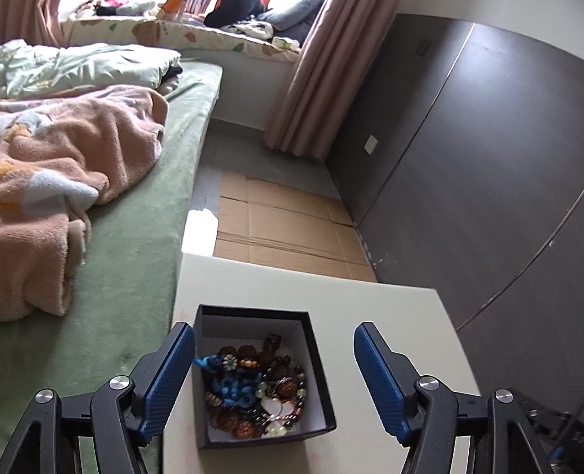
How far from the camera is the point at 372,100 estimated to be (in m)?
1.450

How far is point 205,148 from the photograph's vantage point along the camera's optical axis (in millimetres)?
1485

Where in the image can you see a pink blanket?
(10,190)

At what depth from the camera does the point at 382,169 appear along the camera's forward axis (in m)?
1.295

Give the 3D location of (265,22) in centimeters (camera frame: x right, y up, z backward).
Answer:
(-14.6, 140.4, -144.2)

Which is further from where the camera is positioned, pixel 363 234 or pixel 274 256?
pixel 363 234

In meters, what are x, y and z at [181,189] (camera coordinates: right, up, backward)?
(-0.182, 0.081, -0.439)

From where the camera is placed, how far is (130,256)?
0.294 m

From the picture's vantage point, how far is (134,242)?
30.9cm

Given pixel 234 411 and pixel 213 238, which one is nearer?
pixel 234 411

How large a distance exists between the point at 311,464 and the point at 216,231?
931 millimetres

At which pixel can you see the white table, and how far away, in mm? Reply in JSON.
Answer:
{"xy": [385, 309], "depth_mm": 398}

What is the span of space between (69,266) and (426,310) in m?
0.511

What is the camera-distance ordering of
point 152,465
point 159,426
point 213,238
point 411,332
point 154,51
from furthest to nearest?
point 213,238
point 154,51
point 411,332
point 152,465
point 159,426

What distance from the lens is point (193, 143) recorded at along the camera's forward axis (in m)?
0.577

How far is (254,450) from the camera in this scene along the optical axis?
0.637 ft

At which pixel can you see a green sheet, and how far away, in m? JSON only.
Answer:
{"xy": [124, 263], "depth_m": 0.283}

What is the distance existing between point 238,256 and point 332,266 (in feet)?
1.284

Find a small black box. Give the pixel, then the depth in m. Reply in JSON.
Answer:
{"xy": [318, 380], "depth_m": 0.218}

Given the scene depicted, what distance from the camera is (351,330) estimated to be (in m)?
0.347

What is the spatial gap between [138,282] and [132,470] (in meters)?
0.273
